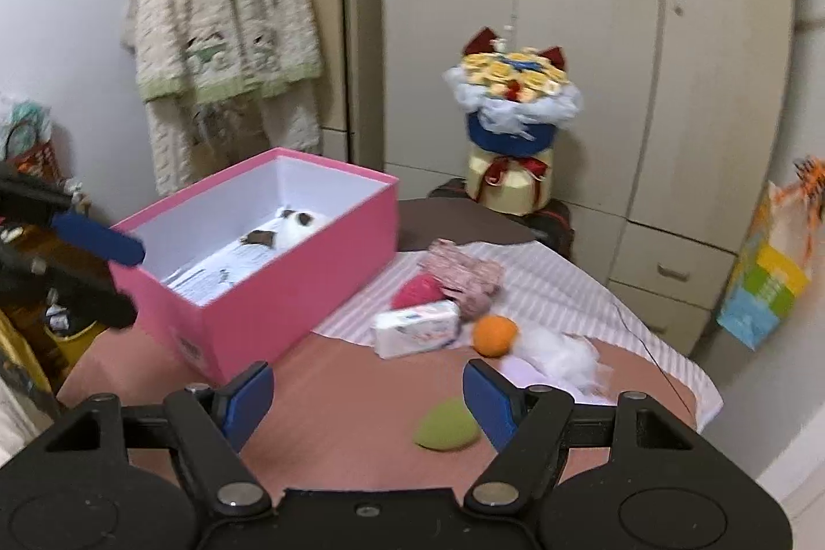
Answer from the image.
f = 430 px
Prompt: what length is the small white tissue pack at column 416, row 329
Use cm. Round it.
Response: 9 cm.

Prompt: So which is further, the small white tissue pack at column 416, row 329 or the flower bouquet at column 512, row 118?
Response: The flower bouquet.

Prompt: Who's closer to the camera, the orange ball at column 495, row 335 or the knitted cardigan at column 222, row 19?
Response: The orange ball.

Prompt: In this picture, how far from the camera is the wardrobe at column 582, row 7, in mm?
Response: 754 mm.

